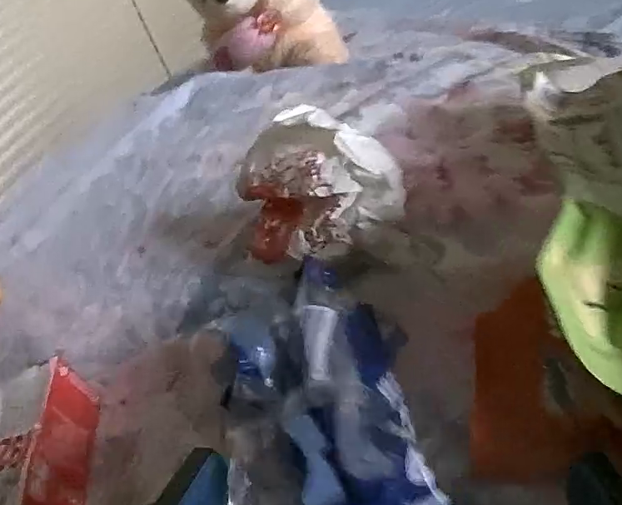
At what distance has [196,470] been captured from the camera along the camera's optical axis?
100 mm

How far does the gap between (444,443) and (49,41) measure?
1.439 meters

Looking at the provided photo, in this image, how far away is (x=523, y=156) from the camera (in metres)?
0.228

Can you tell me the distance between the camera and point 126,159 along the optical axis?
438 mm

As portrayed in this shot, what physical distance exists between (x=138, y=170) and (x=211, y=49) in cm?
19.9

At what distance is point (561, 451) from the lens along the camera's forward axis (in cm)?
11.6

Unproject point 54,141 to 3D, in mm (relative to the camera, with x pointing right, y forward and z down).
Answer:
(-712, 1271, -320)

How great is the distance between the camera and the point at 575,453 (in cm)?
11.5

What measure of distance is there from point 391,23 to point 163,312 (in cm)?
53.7

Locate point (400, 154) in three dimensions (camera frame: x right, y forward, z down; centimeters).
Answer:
(4.7, 26.8, -5.3)

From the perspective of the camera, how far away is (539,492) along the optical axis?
4.50 inches

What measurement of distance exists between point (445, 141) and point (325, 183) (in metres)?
0.111

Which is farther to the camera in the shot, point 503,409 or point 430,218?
point 430,218

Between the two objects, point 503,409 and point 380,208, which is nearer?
point 503,409

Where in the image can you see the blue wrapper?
(338,446)

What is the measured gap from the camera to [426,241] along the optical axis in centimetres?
20.7

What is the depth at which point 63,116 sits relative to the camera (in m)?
1.272

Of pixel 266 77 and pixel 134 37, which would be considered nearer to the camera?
pixel 266 77
